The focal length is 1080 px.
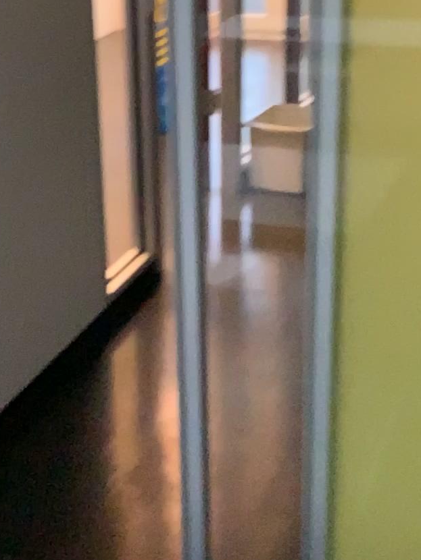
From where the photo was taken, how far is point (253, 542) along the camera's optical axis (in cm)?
258

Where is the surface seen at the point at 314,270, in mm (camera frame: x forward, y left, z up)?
(1607, -155, 15)

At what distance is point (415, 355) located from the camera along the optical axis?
1616 millimetres

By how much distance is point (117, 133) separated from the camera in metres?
3.60

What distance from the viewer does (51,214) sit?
3197mm

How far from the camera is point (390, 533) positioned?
1.75m

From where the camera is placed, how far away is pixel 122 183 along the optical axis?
3683 millimetres

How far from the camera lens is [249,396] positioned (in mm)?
3179

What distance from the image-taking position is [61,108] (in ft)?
10.4

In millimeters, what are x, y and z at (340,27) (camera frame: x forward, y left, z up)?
(1461, -178, 347)

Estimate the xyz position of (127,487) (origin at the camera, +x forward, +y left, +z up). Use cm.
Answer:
(279, 21, -53)

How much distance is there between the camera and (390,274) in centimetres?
158
